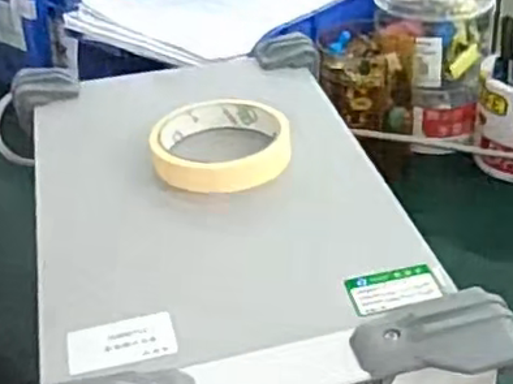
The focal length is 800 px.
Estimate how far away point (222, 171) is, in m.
0.536
